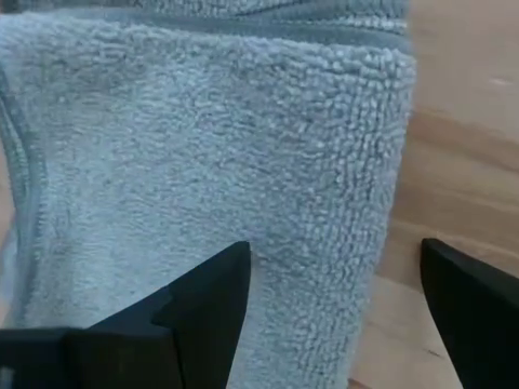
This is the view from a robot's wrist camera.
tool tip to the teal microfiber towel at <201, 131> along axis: 2 cm.
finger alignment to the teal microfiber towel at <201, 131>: Left by 4 cm / up by 3 cm.
